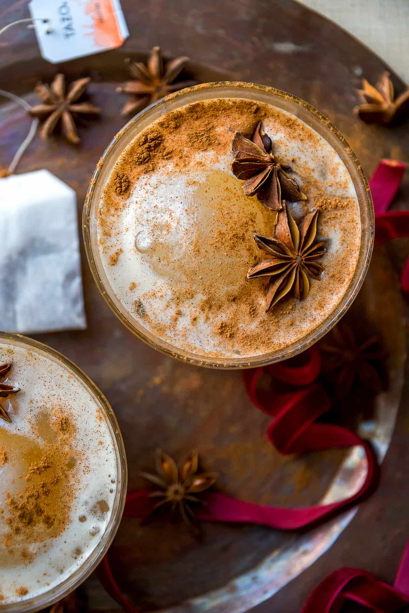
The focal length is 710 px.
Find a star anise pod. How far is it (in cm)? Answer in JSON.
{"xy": [290, 257], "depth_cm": 20.3}
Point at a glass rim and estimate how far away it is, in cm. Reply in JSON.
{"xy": [293, 346], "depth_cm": 21.1}
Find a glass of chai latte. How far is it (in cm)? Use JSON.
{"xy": [228, 224], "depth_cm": 20.7}
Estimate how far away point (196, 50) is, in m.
0.240
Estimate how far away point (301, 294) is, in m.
0.211
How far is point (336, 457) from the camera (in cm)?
24.6
